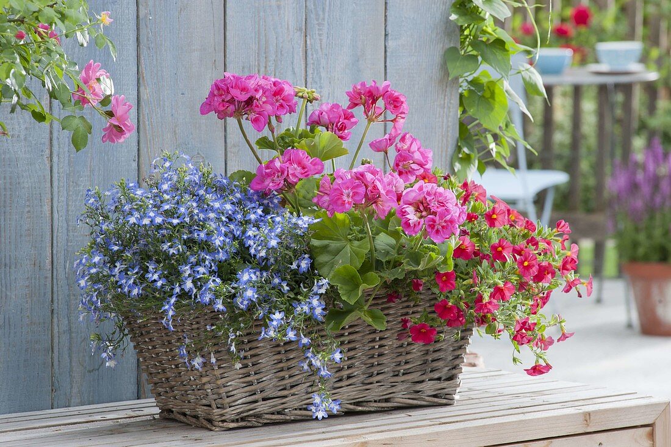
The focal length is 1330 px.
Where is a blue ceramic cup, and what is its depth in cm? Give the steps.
Position in the image: (618, 53)
Edges: (596, 55), (642, 52)
Apparent span = √((642 - 596)² + (55 - 52)²) = 46 px
Actual span ≈ 12.5 cm
Depth = focal length · actual span / apparent span = 1330 · 12.5 / 46 = 361.4 cm
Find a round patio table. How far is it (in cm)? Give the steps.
Position in the image: (602, 139)
Edges: (594, 72), (598, 300)
Apparent span = √((598 - 594)² + (300 - 72)²) = 228 px
Actual span ≈ 65.1 cm
Depth = focal length · actual span / apparent span = 1330 · 65.1 / 228 = 379.7 cm
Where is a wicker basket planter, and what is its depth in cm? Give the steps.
Position in the image: (287, 380)
Edges: (149, 378), (458, 367)
Apparent span = √((458 - 149)² + (378 - 367)²) = 309 px
Actual span ≈ 41.3 cm
Depth = focal length · actual span / apparent span = 1330 · 41.3 / 309 = 177.8 cm
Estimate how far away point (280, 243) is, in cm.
171.8
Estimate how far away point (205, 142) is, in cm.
192.2
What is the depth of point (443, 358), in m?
1.843
